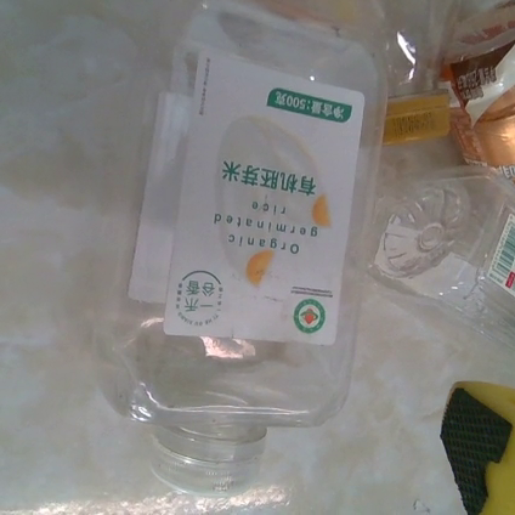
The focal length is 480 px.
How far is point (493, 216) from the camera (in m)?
0.17
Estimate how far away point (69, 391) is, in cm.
18.2
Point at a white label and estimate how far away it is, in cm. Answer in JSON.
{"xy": [261, 235], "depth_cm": 15.3}
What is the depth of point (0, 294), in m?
0.17
